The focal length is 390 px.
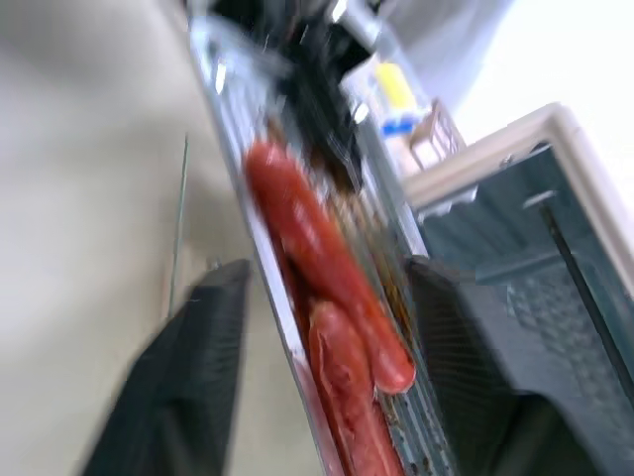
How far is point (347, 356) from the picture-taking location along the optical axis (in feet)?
0.404

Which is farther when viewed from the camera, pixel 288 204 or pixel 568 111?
pixel 568 111

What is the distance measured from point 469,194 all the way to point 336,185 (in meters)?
0.163

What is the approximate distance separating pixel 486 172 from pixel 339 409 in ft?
0.747

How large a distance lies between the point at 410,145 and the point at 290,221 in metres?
0.606

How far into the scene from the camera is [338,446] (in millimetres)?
120

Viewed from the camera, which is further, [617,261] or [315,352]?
[617,261]

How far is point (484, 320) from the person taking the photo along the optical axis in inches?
2.66

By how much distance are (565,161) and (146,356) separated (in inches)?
9.95

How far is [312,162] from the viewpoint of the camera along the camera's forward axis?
18.3cm

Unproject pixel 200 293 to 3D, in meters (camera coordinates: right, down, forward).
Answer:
(-0.022, 0.011, 0.078)

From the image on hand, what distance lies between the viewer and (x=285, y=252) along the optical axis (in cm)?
14.0

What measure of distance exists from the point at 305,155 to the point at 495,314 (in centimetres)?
13.2

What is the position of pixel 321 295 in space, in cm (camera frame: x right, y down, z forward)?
(0.4, 2.0, 13.6)

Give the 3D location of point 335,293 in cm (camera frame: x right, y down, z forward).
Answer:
(0.8, 1.9, 13.4)

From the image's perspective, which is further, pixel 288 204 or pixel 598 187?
pixel 598 187

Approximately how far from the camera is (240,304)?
93 mm

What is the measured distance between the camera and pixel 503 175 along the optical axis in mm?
280

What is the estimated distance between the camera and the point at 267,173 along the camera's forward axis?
138 millimetres

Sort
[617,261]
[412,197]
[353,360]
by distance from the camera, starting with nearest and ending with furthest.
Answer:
1. [353,360]
2. [617,261]
3. [412,197]

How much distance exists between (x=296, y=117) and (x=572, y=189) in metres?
0.170

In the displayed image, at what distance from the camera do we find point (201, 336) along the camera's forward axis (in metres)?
0.068

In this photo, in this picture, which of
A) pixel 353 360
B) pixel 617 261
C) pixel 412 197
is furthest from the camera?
pixel 412 197
